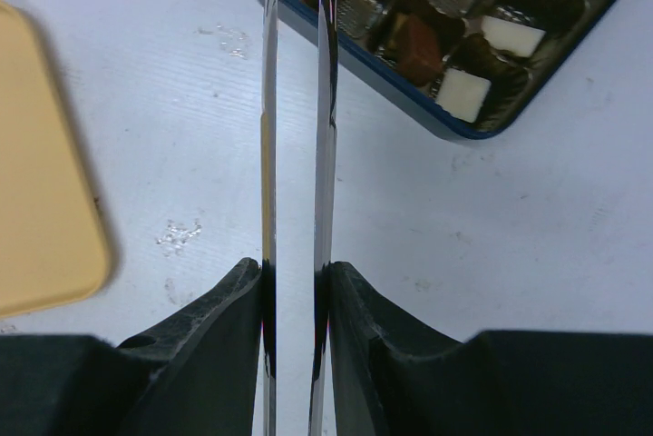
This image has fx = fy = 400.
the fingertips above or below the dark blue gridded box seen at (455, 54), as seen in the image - Below
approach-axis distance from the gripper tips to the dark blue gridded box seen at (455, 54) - 13.4 cm
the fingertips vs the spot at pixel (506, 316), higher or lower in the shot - Higher
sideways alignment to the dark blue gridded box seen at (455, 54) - Right: 9.1 cm
